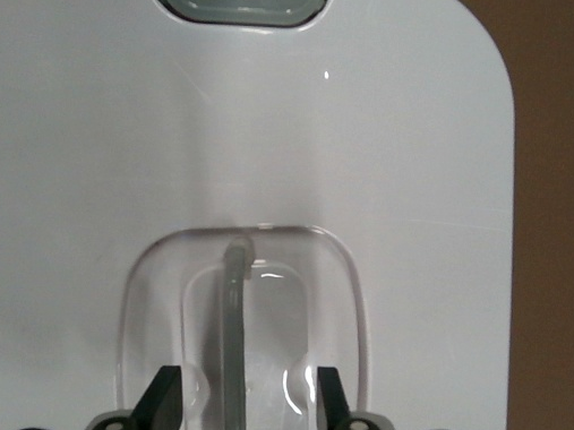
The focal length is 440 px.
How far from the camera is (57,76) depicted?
0.15 meters

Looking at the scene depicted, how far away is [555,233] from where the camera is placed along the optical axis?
37.4cm

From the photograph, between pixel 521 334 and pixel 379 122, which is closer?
pixel 379 122

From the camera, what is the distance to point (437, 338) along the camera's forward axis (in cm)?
18.5

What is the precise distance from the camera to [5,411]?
5.98 inches

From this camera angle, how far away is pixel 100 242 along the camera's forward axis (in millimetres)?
156

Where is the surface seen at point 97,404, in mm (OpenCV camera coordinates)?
(-71, 71, 159)

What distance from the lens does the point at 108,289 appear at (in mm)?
158

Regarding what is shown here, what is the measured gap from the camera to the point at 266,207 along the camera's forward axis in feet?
0.55

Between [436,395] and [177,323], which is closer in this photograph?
[177,323]

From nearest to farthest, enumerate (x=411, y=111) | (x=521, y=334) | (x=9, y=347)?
(x=9, y=347) < (x=411, y=111) < (x=521, y=334)

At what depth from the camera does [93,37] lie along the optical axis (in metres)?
0.15

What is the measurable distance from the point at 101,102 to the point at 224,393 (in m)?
0.12

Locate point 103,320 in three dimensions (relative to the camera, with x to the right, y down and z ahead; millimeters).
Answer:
(-68, 39, 158)

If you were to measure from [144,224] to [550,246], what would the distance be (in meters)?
0.35

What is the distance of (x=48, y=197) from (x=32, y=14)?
0.06m

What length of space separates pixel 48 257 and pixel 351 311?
0.12 metres
